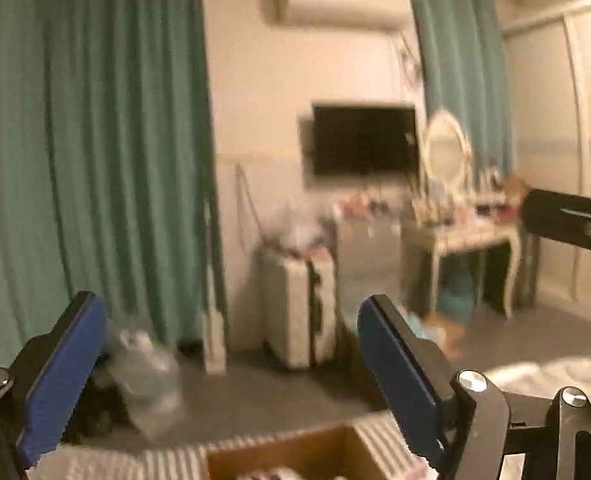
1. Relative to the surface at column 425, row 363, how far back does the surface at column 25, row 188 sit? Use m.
The difference in camera distance, the surface at column 25, row 188 minus the surface at column 425, row 363, is 1.35m.
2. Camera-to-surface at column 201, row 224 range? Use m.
Along the camera's viewing axis, the surface at column 201, row 224 is 2.22m out.
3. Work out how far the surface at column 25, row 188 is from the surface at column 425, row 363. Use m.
The surface at column 425, row 363 lies at a distance from the surface at column 25, row 188 of about 1.84m.
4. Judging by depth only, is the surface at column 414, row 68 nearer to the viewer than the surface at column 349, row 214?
no
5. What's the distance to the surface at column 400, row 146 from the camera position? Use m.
Measured from the camera, the surface at column 400, row 146 is 2.40m away.
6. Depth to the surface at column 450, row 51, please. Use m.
From the viewpoint of this photo, the surface at column 450, row 51 is 2.42m away.
